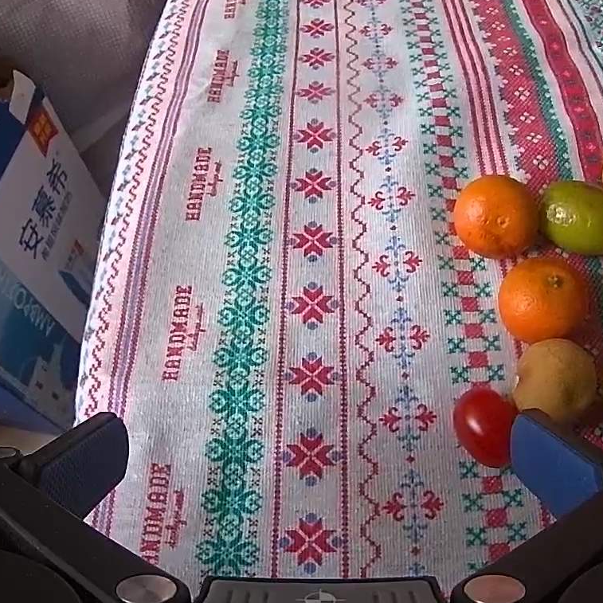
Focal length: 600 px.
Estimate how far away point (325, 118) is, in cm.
26.7
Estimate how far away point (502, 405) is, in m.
0.176
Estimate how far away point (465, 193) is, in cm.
21.1
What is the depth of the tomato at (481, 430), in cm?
18.7
